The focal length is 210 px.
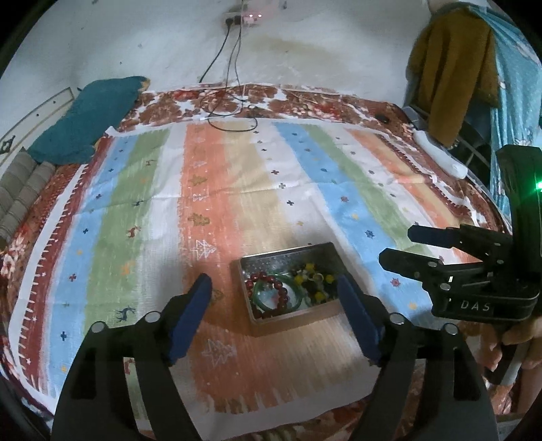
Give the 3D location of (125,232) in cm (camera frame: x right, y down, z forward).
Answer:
(-28.3, 1.6, 32.4)

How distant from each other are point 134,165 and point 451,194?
3.732 feet

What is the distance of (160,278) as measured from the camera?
278 mm

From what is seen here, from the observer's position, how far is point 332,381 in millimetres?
204

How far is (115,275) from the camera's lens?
262 millimetres

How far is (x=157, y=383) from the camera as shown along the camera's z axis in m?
0.043

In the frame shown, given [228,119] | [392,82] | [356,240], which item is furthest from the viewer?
[392,82]

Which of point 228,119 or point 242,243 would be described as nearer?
point 242,243

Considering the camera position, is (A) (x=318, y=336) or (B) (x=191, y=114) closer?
(A) (x=318, y=336)

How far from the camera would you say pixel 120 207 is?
35.9 cm

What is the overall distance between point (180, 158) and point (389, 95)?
53.90 inches

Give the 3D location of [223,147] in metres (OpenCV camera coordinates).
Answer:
(-0.146, -0.218, 0.557)

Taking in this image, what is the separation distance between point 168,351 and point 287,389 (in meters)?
0.212

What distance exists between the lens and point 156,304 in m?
0.249

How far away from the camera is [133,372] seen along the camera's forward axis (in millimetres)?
174

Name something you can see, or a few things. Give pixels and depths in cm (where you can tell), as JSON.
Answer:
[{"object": "small metal box", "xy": [257, 263], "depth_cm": 28.9}, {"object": "teal pillow", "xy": [85, 119]}, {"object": "green bangle", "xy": [298, 288]}, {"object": "red bead bracelet", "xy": [269, 293]}, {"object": "striped cloth", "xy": [237, 190], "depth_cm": 44.7}, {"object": "mustard garment", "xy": [451, 71]}]

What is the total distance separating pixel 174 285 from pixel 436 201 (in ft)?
2.614

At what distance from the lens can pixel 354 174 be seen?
1.865ft
